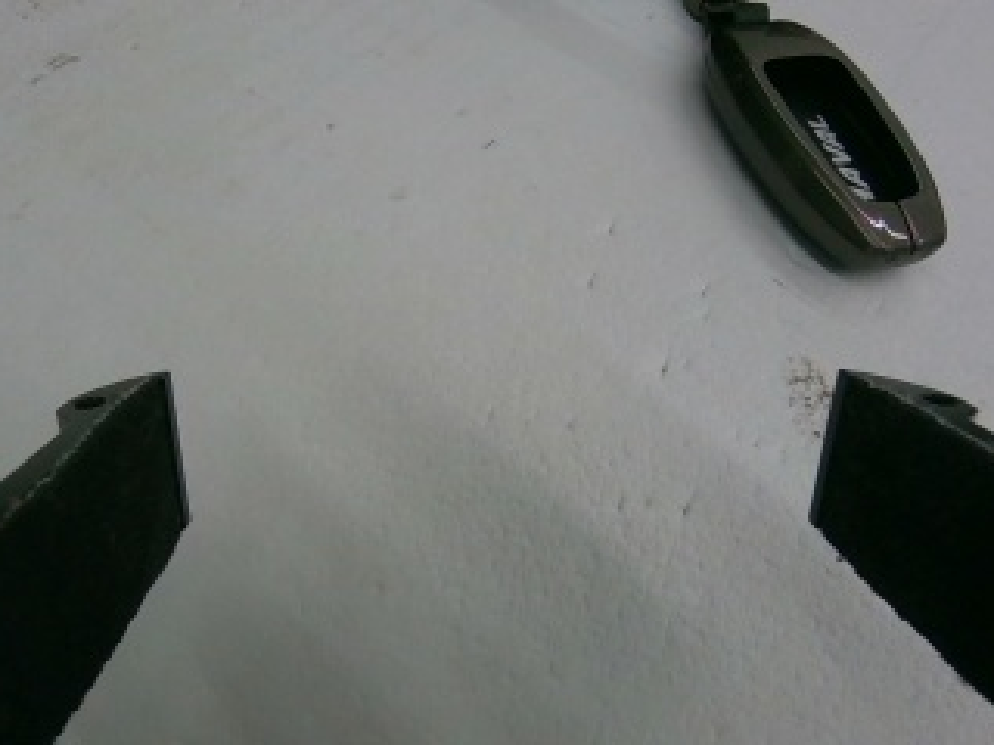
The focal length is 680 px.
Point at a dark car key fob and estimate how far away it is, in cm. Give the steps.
Location: (821, 138)
Edge pixels: (753, 166), (871, 84)
Apparent size = sqrt((871 - 753)**2 + (166 - 84)**2) = 144 px
Physical size ~ 4.0 cm
Depth = focal length * physical size / apparent size = 680 * 4.0 / 144 = 18.9 cm
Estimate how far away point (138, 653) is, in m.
0.118
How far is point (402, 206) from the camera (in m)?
0.174
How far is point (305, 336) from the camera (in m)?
0.153
